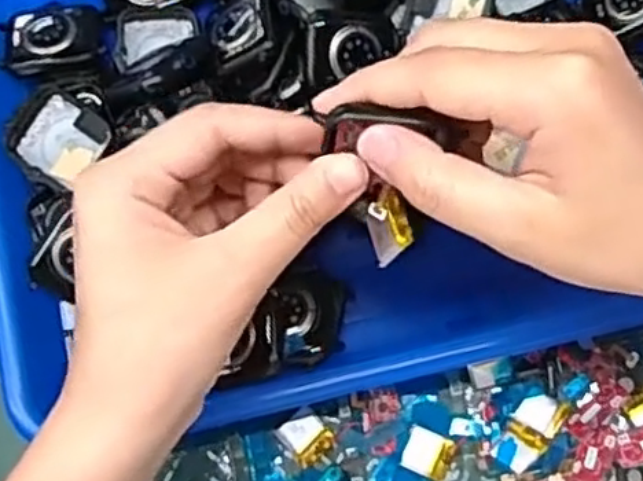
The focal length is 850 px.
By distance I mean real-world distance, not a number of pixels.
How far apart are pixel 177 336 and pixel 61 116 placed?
0.16m

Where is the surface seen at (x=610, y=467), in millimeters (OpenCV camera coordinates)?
(121, 95, 342)

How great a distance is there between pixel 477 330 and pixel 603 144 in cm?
13.9

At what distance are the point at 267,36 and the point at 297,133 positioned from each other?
106 millimetres

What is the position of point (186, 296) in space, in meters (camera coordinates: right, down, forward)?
(-0.040, 0.017, 0.259)

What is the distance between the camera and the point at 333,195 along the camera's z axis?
0.27 meters

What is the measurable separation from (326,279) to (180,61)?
10.7 cm

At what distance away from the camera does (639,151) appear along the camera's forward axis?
0.799 ft

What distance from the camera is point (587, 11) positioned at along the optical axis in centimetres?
39.5

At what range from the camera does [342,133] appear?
0.27 m

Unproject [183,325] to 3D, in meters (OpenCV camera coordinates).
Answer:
(-0.041, 0.026, 0.261)

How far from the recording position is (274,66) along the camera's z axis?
1.236ft

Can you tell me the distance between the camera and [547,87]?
0.24m

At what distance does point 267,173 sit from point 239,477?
0.460 feet

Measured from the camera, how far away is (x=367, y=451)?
1.196ft

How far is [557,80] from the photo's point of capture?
0.778ft

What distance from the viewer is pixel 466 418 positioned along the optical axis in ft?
1.20
